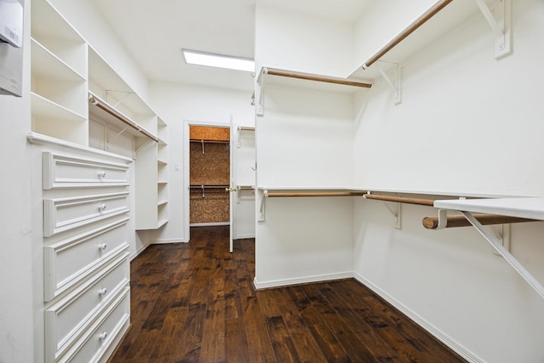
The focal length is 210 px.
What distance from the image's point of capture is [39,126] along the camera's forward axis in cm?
142

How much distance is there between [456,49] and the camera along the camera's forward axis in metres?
1.26

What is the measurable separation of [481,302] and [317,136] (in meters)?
1.62

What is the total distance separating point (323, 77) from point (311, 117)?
0.38 m

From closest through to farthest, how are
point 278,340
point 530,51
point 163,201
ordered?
point 530,51 < point 278,340 < point 163,201

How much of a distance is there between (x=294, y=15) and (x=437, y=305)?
2.62 meters

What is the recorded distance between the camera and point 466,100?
1.20 meters

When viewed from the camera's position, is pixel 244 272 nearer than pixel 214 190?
Yes

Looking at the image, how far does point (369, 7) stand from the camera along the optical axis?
1942mm

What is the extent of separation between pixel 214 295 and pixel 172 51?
2.85 metres

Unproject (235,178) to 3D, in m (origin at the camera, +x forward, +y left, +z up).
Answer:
(3.17, 0.55, 0.04)

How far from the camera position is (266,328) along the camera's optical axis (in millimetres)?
1440

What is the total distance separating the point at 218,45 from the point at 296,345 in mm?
3052

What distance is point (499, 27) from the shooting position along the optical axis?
1.04 metres

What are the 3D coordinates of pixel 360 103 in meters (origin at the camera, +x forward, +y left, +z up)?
(2.09, -0.87, 0.77)

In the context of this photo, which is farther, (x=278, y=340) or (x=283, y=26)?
(x=283, y=26)

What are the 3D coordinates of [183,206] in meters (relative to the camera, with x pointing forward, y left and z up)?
(3.47, 1.45, -0.41)

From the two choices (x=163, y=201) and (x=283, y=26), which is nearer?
(x=283, y=26)

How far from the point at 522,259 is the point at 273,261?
1593 millimetres

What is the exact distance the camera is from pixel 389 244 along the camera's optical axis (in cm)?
175

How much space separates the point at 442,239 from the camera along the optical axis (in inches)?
52.6

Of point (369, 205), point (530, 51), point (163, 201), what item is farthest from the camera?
point (163, 201)

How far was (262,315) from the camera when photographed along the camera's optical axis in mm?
1581
